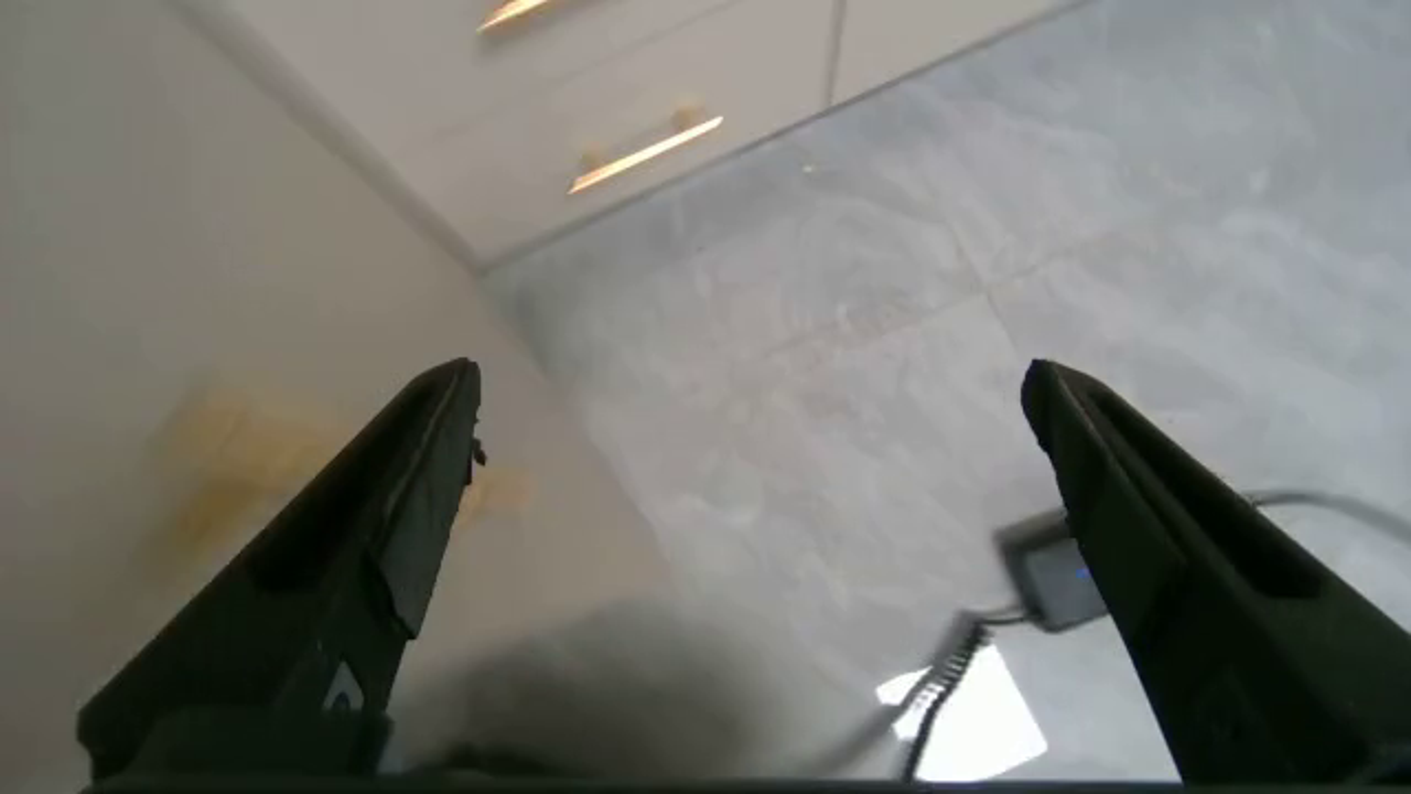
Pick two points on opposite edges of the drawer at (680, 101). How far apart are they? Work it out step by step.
Real span ≈ 41.4 cm
Edge pixels: (440, 212), (826, 34)
Apparent span = √((826 - 440)² + (212 - 34)²) = 425 px
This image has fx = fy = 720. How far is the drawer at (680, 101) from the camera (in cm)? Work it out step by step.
Depth = focal length × real span / apparent span = 720 × 41.4 / 425 = 70.1 cm
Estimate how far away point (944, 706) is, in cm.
74.8
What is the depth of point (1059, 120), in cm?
88.3
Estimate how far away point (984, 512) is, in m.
0.783
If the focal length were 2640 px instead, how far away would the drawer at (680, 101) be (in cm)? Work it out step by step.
Depth = focal length × real span / apparent span = 2640 × 41.4 / 425 = 257.2 cm
